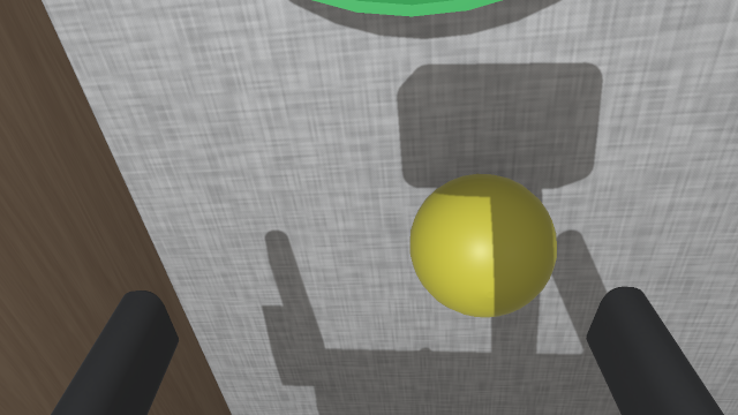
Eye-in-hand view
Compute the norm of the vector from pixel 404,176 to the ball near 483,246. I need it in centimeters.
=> approx. 5.8cm
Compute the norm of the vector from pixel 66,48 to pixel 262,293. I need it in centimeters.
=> approx. 14.3cm
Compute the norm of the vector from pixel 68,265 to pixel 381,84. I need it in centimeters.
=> approx. 39.0cm
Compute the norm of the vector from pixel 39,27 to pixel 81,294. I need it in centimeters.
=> approx. 24.9cm
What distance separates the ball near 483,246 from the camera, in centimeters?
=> approx. 14.9cm
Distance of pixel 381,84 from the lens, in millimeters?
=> approx. 174mm
